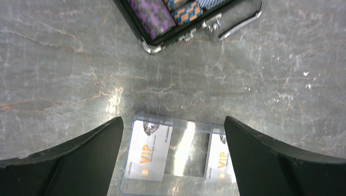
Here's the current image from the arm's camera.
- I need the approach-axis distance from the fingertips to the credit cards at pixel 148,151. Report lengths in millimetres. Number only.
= 20
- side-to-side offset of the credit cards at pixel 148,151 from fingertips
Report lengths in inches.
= left by 1.4
